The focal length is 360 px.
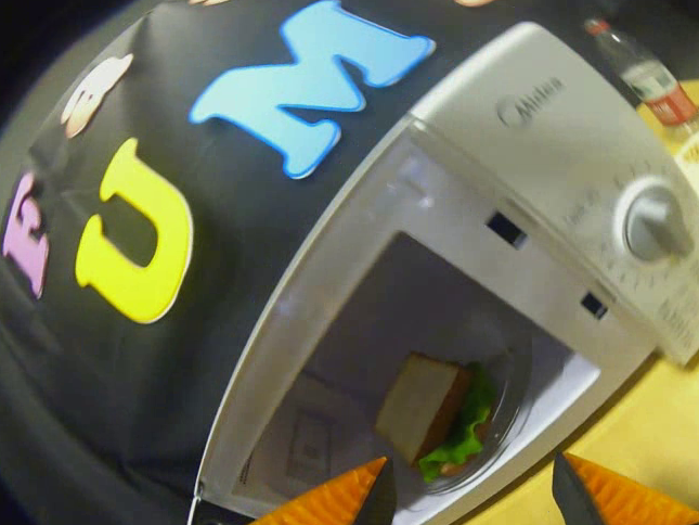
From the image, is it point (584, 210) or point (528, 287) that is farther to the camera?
point (528, 287)

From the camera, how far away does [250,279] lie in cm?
52.1

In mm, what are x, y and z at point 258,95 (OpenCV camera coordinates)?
(-165, -292, 470)

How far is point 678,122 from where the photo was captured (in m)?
0.238

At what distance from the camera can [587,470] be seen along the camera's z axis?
0.276ft

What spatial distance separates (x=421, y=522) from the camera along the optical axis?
22.4 cm

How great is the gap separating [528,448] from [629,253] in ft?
0.591

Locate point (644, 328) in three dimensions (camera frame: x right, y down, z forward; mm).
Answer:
(160, 36, 136)

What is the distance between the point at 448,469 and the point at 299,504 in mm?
198

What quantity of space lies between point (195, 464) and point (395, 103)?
32.30 inches

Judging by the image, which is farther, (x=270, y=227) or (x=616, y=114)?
(x=270, y=227)

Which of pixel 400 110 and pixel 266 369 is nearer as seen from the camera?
pixel 266 369

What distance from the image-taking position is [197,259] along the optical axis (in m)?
0.523

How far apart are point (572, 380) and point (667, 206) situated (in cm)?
15.5

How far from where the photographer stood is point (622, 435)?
0.509ft

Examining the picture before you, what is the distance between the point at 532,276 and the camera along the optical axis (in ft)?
0.472

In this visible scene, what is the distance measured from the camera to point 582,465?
3.48 inches
